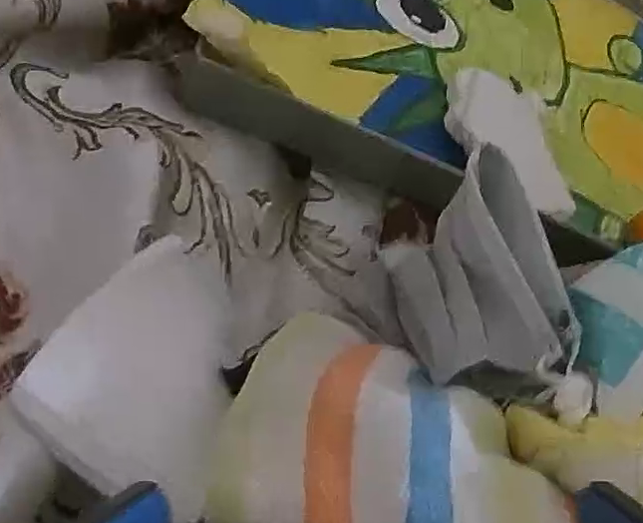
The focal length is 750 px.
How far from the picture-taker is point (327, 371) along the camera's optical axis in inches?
7.73

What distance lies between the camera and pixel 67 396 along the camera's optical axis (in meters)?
0.181

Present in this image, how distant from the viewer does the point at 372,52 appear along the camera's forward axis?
39.7 centimetres

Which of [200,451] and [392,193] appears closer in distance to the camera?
[200,451]

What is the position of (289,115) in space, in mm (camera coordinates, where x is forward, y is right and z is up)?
(320, -14, 63)

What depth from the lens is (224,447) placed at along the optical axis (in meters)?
0.172

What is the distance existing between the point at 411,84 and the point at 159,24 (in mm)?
137

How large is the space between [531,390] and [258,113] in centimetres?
17.1

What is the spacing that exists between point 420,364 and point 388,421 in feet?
0.181

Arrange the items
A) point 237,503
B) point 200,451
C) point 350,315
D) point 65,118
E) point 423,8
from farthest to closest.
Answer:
point 423,8
point 65,118
point 350,315
point 200,451
point 237,503

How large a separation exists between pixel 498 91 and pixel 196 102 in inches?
6.82

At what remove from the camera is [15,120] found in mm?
292

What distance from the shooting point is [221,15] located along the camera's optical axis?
31.1 cm

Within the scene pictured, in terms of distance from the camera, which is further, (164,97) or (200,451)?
(164,97)

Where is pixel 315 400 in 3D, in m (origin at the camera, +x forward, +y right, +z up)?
(0.184, -0.002, -0.034)

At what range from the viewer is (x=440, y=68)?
410mm

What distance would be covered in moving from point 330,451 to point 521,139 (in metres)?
0.263

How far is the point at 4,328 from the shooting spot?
8.81 inches

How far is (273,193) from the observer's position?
32.6 centimetres

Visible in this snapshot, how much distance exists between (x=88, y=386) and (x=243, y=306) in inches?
4.00

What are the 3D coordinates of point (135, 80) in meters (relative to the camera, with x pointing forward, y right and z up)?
(0.330, -0.086, 0.084)

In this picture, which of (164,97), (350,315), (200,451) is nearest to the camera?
(200,451)

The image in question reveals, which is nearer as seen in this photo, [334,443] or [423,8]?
[334,443]
